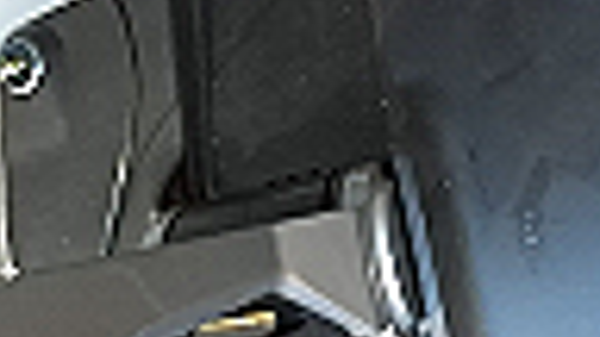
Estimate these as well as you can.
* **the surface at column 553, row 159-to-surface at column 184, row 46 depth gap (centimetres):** 14.5
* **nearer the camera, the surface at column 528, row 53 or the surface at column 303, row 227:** surface at column 303, row 227
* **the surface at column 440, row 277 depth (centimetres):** 39.4
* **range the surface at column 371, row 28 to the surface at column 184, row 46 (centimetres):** 17.9
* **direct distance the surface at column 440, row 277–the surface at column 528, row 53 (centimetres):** 17.6
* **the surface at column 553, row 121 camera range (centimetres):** 38.1
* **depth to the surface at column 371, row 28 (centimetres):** 45.9
